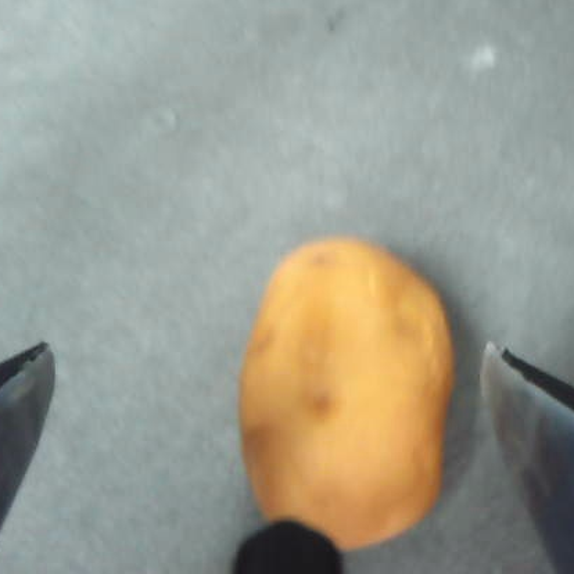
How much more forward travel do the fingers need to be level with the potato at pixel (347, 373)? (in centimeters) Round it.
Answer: 2 centimeters
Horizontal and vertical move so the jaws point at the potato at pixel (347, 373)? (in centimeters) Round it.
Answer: 2 centimeters right, 2 centimeters down
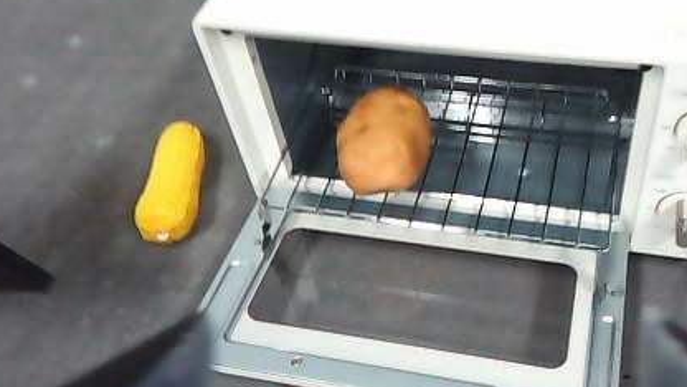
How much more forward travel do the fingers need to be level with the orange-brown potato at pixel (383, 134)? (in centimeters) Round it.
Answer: 36 centimeters
